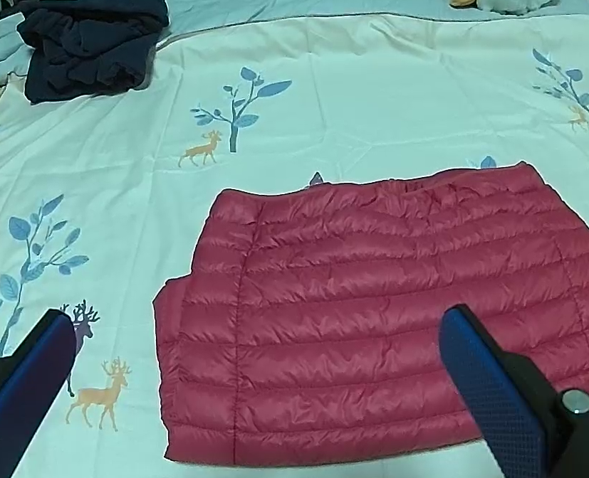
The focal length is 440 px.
Q1. please estimate depth for pixel column 587, row 213
(Unit: cm)
A1. 48

Q2. Would you say pixel column 171, row 299 lies more than 30 centimeters from where the camera is? Write 1 for yes and 0 for no.
A2. 1

Q3. I'd like the distance from the camera to pixel column 417, row 197. (Unit: cm)
A3. 43

Q4. How far from pixel column 55, row 321 is pixel column 417, row 197? (Unit: cm)
A4. 39

